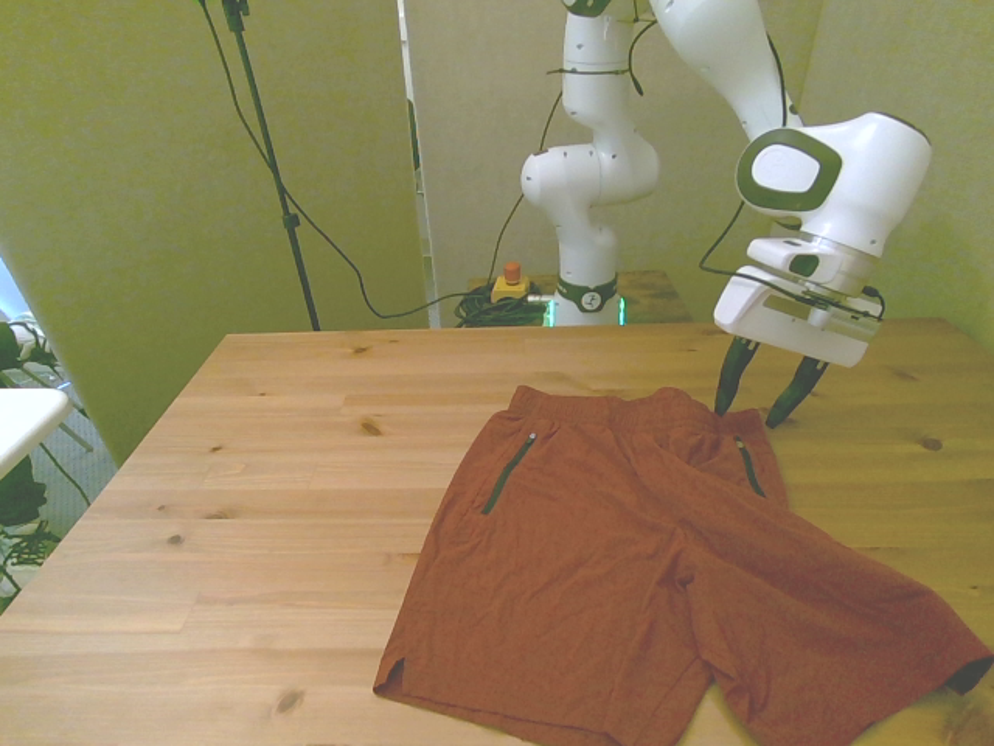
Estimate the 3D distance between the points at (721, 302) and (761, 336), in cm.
5.8
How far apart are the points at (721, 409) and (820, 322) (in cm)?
14.5
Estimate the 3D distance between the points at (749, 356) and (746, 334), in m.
0.032
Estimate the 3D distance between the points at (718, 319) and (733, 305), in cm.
2.6
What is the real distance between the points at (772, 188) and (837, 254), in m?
0.097
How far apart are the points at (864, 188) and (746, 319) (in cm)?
16.8
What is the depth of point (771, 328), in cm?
67.0
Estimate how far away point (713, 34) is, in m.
0.706
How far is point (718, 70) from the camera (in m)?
0.748
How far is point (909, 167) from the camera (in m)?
0.595
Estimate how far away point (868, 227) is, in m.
0.618
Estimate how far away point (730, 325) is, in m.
0.658
